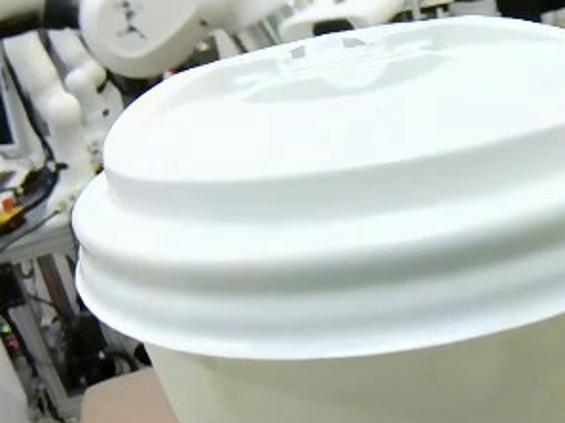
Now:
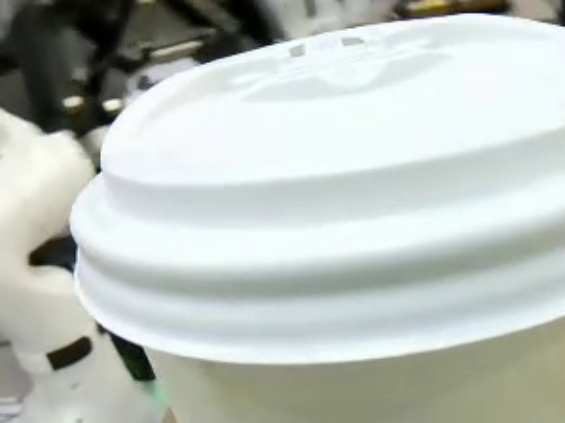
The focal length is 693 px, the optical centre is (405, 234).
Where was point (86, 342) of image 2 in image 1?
out of view
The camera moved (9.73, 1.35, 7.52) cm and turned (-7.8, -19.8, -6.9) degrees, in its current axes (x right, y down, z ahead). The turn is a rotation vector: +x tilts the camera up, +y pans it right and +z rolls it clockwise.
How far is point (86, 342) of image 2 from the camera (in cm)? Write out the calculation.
Match in image 1: out of view, so can't triangulate
Estimated depth ≈ 72.3 cm
